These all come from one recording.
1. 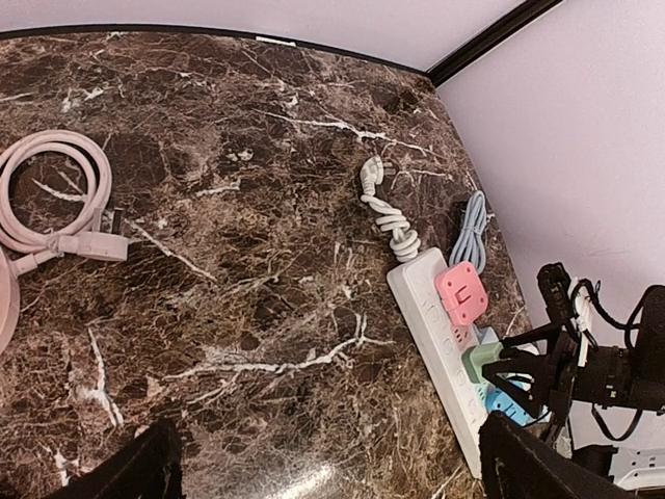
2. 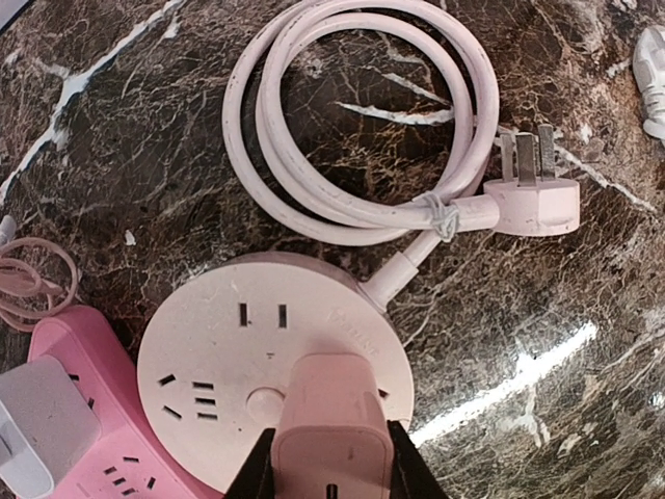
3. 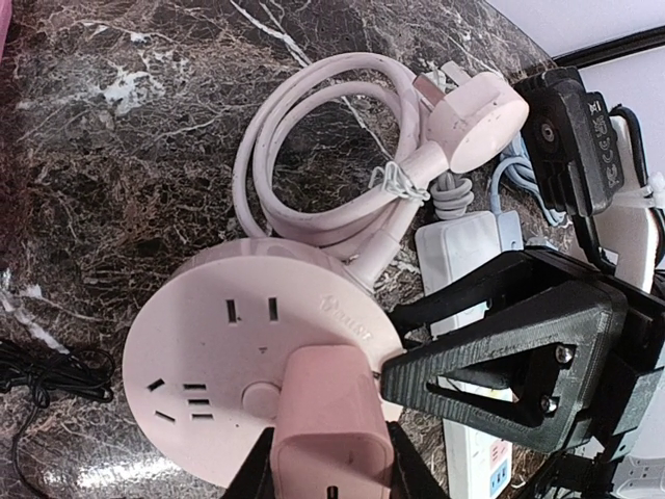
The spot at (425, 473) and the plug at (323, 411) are 27 mm apart.
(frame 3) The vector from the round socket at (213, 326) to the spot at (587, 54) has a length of 835 mm.
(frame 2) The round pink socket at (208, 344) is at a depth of 109 mm.
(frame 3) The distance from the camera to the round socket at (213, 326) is 104 mm.
